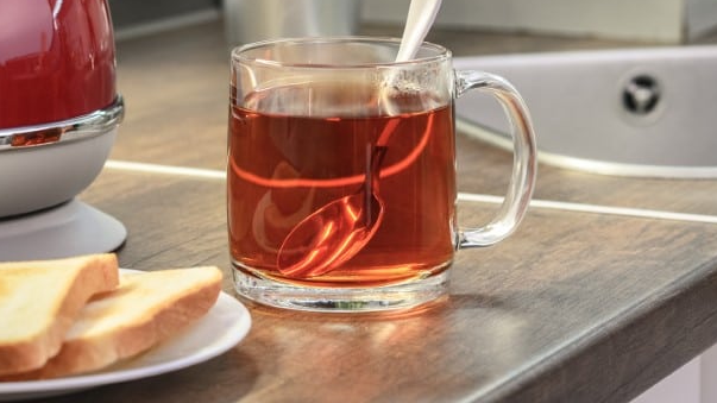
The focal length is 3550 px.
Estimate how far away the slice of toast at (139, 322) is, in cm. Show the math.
Opposite edges: (32, 374), (223, 279)
True span ~ 7.1 cm
Span in pixels = sqrt((223 - 32)**2 + (374 - 279)**2) = 213 px
Distance from the camera = focal length * true span / span in pixels = 3550 * 7.1 / 213 = 118.3 cm
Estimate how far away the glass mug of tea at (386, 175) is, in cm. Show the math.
Opposite edges: (226, 175), (535, 175)
True span ~ 10.8 cm
Span in pixels = 535 - 226 = 309 px
Distance from the camera = focal length * true span / span in pixels = 3550 * 10.8 / 309 = 124.1 cm
